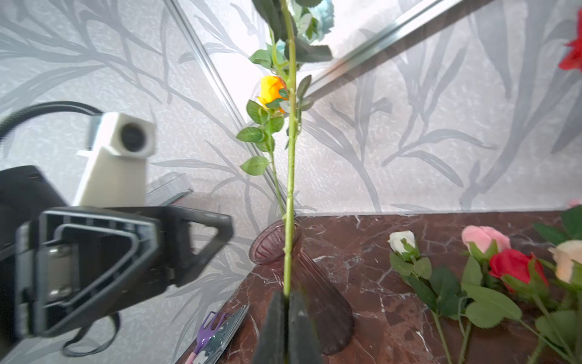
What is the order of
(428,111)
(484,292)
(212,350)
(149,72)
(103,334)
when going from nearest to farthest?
(484,292) → (428,111) → (212,350) → (103,334) → (149,72)

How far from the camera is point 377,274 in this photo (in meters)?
0.438

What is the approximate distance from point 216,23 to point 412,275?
0.818 metres

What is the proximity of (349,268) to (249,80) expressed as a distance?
2.006 ft

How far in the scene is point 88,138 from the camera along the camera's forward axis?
0.162 meters

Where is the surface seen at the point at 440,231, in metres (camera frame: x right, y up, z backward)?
(0.341, -0.097, -0.444)

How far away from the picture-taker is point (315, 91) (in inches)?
20.89

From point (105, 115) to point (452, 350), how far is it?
1.550 feet

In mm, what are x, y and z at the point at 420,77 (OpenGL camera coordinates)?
(274, 199, -408)

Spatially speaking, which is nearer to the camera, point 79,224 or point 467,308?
point 79,224

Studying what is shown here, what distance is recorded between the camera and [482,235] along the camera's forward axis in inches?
13.57

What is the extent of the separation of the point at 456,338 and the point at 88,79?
3.096 feet

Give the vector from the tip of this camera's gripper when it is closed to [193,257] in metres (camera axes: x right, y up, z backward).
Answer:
(-0.075, -0.008, -0.078)

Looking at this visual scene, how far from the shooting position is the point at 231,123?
2.654 ft

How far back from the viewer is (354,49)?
0.453 meters

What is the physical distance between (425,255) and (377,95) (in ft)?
1.119

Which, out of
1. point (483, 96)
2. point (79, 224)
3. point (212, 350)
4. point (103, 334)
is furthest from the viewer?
point (103, 334)

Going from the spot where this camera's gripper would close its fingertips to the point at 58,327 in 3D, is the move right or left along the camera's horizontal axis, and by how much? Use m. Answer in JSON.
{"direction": "left", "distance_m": 0.116}

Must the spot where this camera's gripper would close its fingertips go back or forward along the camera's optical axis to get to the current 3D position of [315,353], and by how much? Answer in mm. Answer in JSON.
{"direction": "back", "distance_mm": 34}

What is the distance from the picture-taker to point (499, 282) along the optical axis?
0.297 m

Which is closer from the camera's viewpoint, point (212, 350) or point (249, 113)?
point (249, 113)

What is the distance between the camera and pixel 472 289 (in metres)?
0.289

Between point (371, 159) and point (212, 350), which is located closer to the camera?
point (212, 350)

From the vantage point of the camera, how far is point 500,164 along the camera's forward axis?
401mm

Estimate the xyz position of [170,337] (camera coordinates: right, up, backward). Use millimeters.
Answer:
(-336, -429, -608)

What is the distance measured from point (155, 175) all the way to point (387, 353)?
69.1cm

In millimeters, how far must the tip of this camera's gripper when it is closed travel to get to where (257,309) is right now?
514
